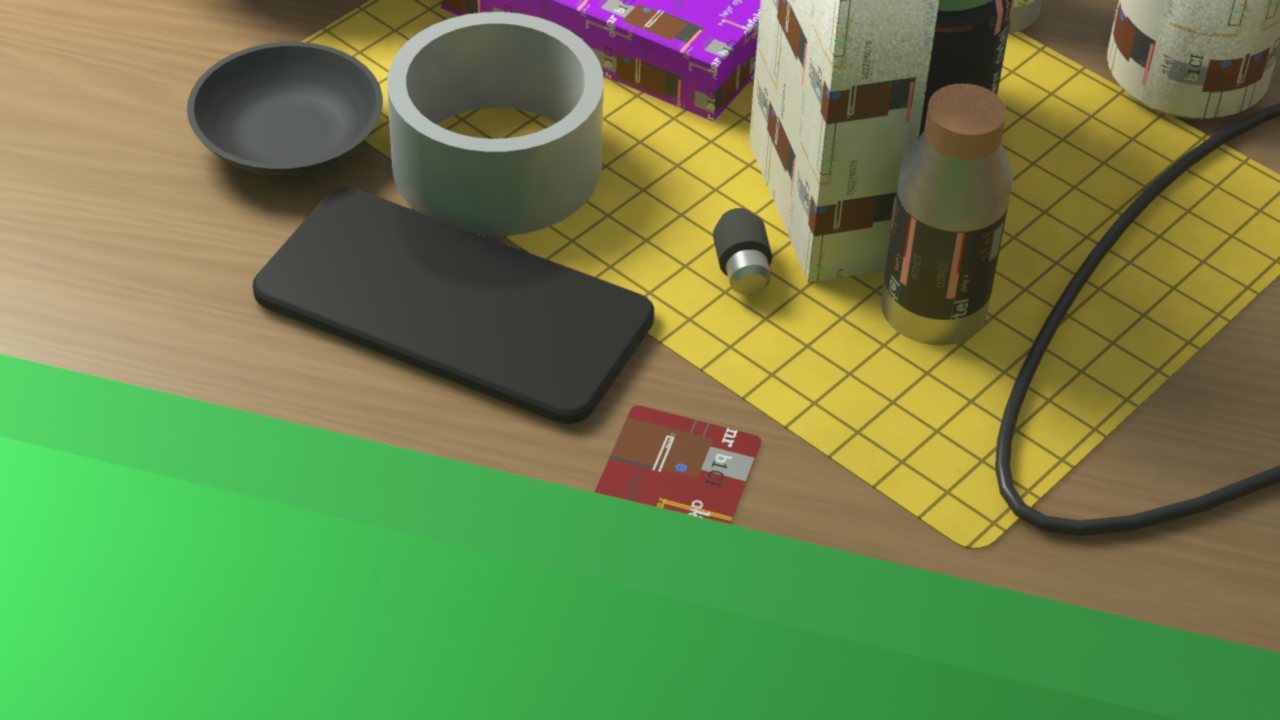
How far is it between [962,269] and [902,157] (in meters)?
0.053

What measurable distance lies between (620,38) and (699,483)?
242mm

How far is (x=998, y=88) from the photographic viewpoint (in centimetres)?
105.3

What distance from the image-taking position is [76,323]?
3.204 ft

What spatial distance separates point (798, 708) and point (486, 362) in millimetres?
516

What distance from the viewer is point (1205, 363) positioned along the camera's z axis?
3.214 feet

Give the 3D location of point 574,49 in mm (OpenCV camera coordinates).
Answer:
(-28, -134, 1030)

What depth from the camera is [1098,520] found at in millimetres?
911

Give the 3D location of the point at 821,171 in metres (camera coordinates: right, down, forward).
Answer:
(0.073, -0.075, 0.957)

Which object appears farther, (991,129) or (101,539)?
(991,129)

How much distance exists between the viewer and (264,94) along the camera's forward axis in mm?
1069

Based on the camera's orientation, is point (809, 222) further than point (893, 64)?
Yes

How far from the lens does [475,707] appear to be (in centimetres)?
48.2

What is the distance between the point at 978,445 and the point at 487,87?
0.282 metres

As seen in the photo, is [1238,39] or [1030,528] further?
[1238,39]

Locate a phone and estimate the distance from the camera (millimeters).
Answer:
[456,304], 977 millimeters

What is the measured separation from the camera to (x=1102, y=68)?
3.637 ft

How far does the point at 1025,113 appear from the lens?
1083 mm
